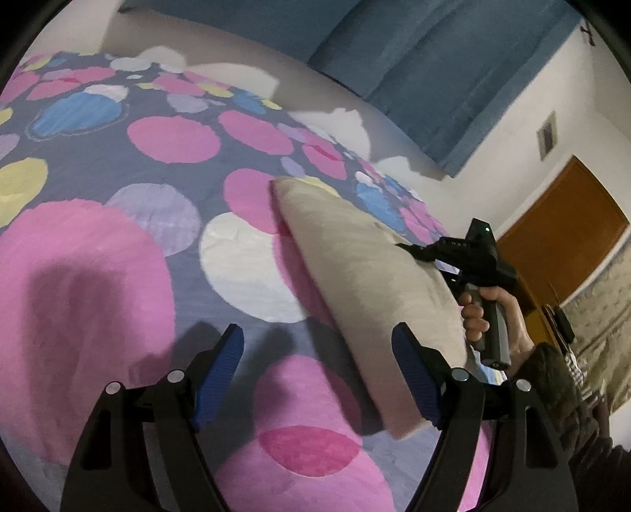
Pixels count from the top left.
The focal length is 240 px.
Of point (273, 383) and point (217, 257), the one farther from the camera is point (217, 257).
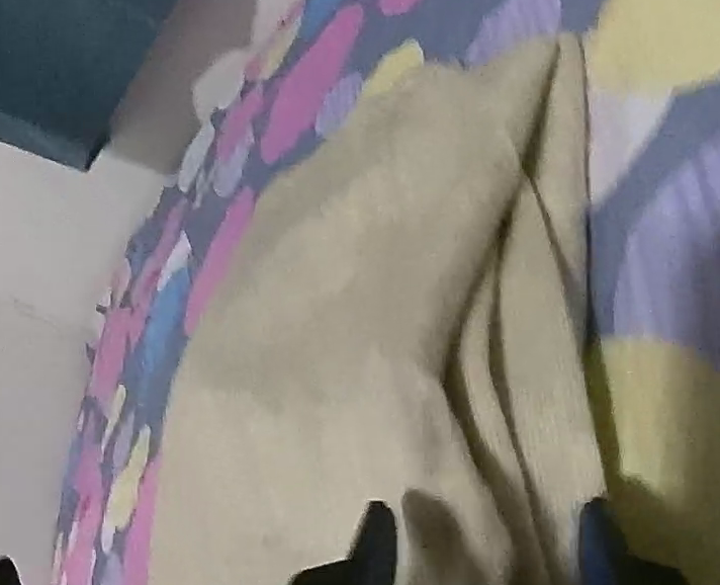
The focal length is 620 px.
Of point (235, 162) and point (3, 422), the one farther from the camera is point (3, 422).
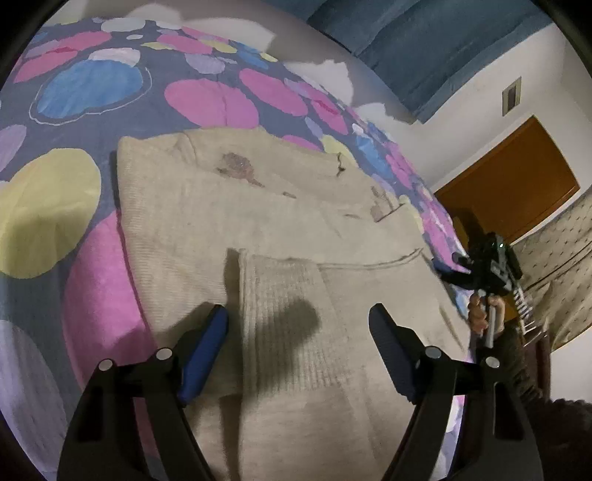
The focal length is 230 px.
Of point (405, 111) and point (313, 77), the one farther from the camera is point (405, 111).
